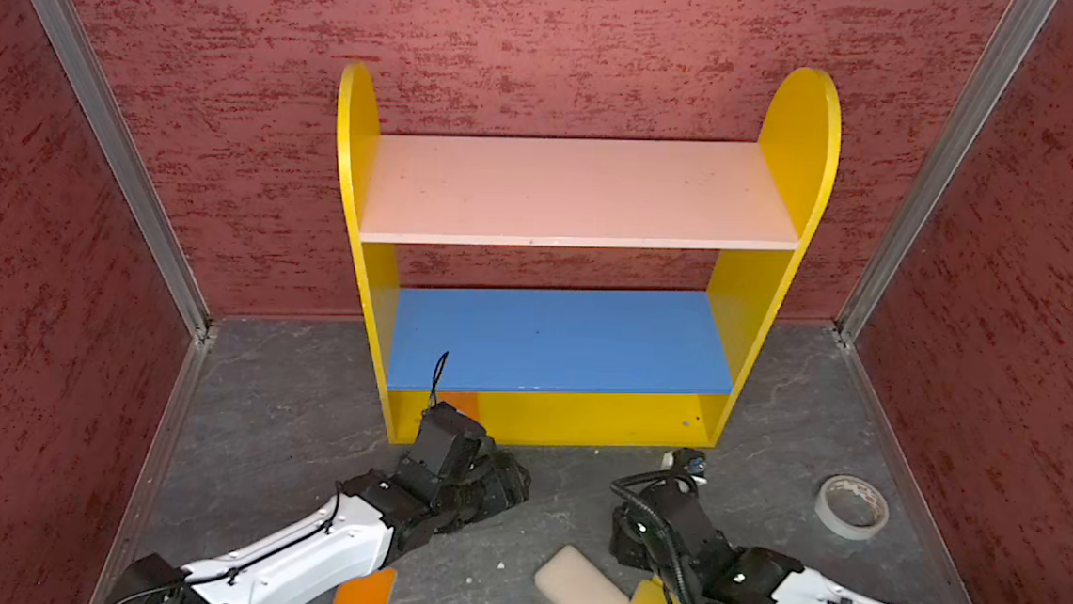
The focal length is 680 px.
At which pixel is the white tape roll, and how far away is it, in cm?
(847, 507), 100.1 cm
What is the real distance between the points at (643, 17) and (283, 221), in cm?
62.2
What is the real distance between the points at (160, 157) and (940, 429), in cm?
124.6
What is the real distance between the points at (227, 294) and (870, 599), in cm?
109.9
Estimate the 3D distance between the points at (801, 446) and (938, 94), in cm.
53.5
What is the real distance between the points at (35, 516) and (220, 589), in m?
0.522
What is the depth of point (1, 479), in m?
0.772
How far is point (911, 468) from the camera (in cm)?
110.4
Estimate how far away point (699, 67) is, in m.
0.910
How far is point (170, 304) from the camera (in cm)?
119.9
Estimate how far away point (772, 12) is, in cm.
85.8
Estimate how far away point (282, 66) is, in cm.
91.0
